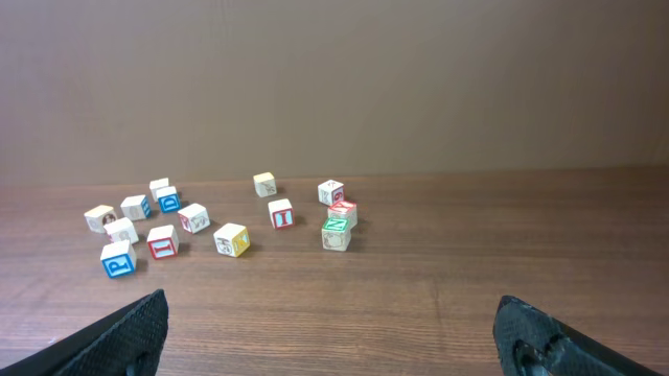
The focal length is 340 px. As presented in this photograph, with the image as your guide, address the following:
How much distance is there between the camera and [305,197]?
0.564 meters

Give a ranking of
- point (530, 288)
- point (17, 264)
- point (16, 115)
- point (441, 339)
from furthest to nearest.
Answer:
point (16, 115), point (17, 264), point (530, 288), point (441, 339)

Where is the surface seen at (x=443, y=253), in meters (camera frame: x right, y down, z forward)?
(0.134, 0.079, 0.405)

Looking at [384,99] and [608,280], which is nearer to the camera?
[608,280]

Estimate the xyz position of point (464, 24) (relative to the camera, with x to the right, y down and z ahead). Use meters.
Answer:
(0.201, -0.245, 0.507)

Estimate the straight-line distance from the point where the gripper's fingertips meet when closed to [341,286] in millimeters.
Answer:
281

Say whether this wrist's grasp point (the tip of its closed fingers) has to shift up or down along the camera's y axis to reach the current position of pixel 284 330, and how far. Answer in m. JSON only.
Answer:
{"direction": "down", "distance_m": 0.101}

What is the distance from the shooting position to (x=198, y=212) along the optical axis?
1.596ft

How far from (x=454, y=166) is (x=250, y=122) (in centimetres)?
37.4

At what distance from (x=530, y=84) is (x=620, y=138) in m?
0.188

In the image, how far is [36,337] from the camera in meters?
0.335

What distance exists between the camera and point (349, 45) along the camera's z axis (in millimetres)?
534

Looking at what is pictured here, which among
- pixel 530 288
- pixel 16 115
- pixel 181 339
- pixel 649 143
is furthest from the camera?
pixel 16 115

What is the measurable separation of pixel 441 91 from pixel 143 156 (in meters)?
0.561

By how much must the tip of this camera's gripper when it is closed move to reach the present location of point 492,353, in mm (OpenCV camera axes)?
(135, 104, 185)

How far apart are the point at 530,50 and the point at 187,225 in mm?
577

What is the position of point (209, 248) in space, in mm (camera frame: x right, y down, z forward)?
(-163, 81, 453)

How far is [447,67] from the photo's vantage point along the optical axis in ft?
1.759

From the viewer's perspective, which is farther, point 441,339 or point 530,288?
point 530,288

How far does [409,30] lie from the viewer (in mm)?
517

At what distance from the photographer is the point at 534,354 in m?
0.077

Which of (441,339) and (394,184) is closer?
(441,339)

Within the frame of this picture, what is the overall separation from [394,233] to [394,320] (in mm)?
146

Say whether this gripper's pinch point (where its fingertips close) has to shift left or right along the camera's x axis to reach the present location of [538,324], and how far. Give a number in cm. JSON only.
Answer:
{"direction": "right", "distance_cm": 4.7}

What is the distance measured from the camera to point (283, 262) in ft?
1.352

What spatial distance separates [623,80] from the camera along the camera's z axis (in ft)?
1.715

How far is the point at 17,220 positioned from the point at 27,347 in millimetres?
359
